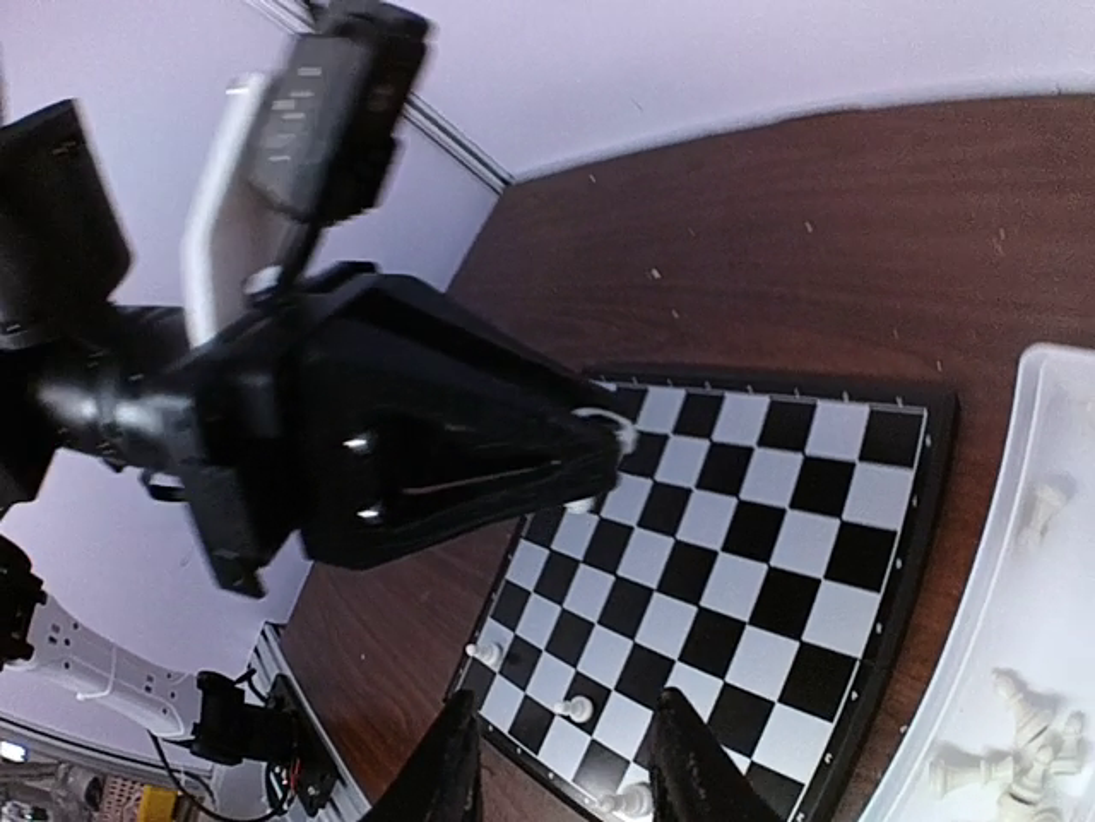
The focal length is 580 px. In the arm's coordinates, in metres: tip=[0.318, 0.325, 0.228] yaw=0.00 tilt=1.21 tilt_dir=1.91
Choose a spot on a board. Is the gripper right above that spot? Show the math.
Board: at (743, 574)
Where the gripper would land: (859, 731)
Gap right in the picture ~ -0.046 m
Gap up in the picture ~ 0.095 m
Picture right, in the arm's axes = (cos(yaw), sin(yaw)) = (cos(0.00), sin(0.00)) = (1.000, 0.000)
Picture up, in the arm's axes = (-sin(yaw), cos(yaw)) = (0.000, 1.000)
Move = gap right * picture right + gap up * picture up = -0.046 * (1.000, 0.000) + 0.095 * (0.000, 1.000) = (-0.046, 0.095) m
Target = tip + move = (0.318, 0.325) + (-0.046, 0.095) = (0.272, 0.420) m
Distance to move = sqrt((-0.046)**2 + 0.095**2) = 0.106 m
Lined up (within 0.02 m)? 0.106 >= 0.02, so no
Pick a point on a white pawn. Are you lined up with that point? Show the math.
White pawn: at (633, 800)
Where the gripper would land: (859, 731)
Gap right in the picture ~ -0.119 m
Gap up in the picture ~ -0.018 m
Picture right, in the arm's axes = (cos(yaw), sin(yaw)) = (cos(0.00), sin(0.00)) = (1.000, 0.000)
Picture up, in the arm's axes = (-sin(yaw), cos(yaw)) = (0.000, 1.000)
Move = gap right * picture right + gap up * picture up = -0.119 * (1.000, 0.000) + (-0.018) * (0.000, 1.000) = (-0.119, -0.018) m
Target = tip + move = (0.318, 0.325) + (-0.119, -0.018) = (0.199, 0.307) m
Distance to move = sqrt((-0.119)**2 + (-0.018)**2) = 0.120 m
Lined up (within 0.02 m)? 0.120 >= 0.02, so no
